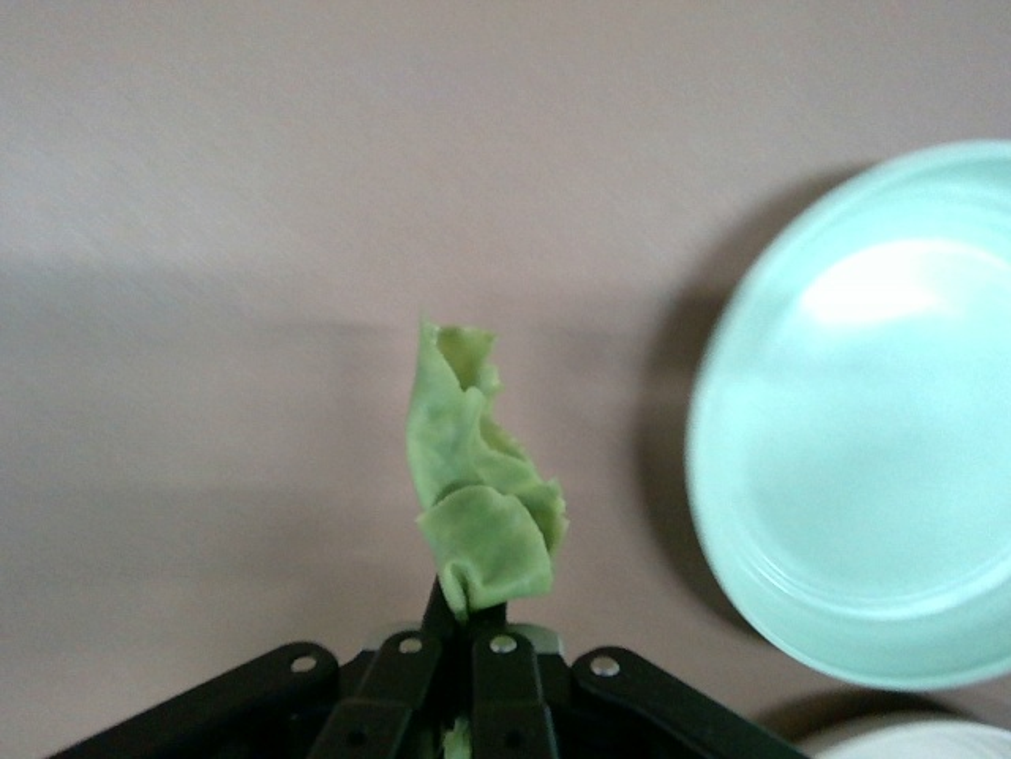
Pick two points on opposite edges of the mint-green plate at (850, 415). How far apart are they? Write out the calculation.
Actual span ≈ 18.1 cm
Edge pixels: (849, 182), (849, 679)
Span in the image = 679 - 182 = 497 px
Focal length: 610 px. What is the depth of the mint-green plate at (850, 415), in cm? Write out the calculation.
Distance from the camera = focal length × actual span / span in the image = 610 × 18.1 / 497 = 22.2 cm
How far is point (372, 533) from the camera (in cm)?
22.5
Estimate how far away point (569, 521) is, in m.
0.233
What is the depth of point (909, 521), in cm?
23.7
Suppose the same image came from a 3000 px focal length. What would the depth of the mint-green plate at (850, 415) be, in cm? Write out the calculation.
Distance from the camera = focal length × actual span / span in the image = 3000 × 18.1 / 497 = 109.3 cm
